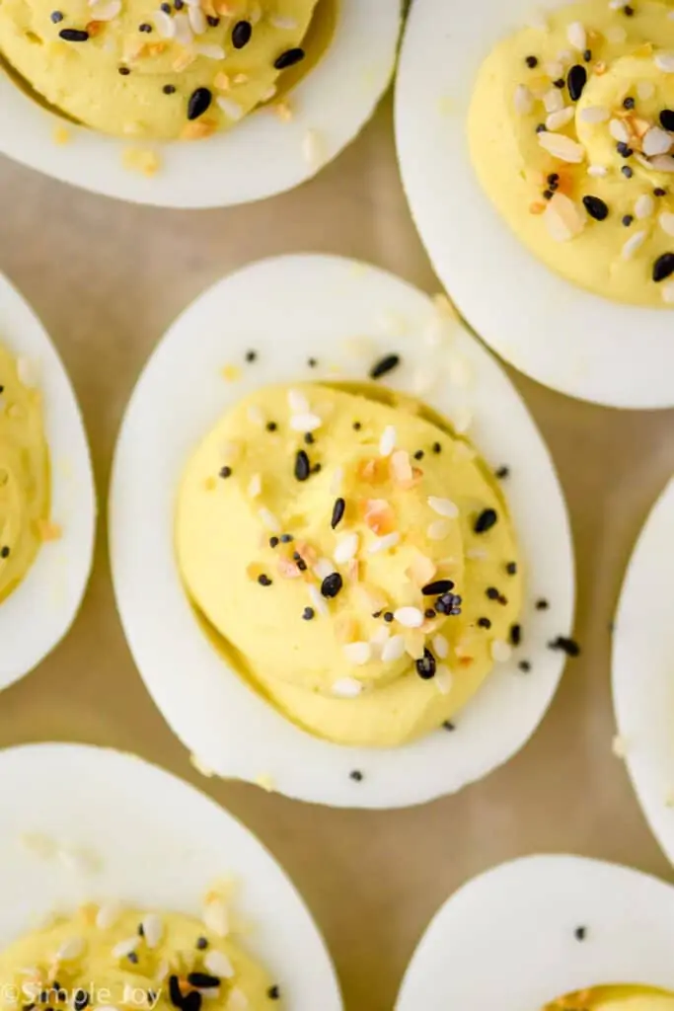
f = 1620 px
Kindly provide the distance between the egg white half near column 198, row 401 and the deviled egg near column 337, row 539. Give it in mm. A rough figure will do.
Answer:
20
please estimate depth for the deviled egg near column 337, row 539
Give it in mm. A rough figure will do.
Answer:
152
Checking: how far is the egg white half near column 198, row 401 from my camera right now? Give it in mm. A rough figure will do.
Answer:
158
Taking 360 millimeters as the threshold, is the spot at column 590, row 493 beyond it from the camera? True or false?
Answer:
False.
